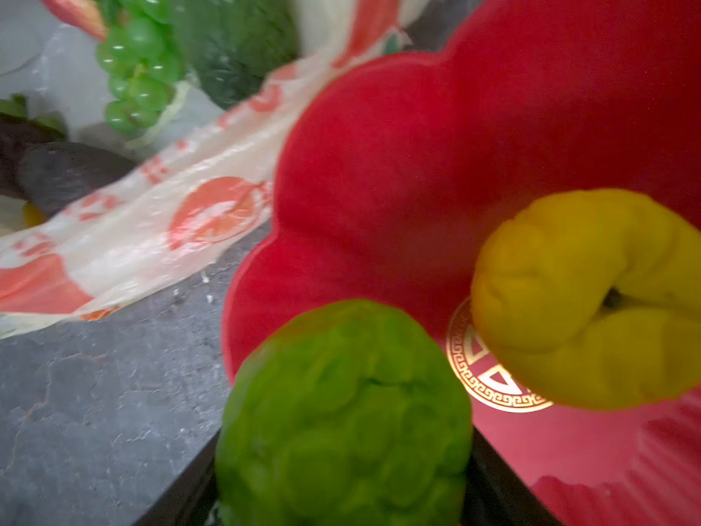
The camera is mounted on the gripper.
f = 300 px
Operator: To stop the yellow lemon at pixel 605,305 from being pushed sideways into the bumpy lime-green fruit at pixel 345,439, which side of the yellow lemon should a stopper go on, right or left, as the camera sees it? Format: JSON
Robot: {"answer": "left"}
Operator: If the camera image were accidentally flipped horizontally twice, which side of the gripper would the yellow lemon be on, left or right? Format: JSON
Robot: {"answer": "right"}
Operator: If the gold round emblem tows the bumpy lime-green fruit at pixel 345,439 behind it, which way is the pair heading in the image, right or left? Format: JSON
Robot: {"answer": "right"}
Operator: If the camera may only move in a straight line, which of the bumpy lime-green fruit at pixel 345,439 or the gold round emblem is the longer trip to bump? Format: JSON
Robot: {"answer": "the gold round emblem"}
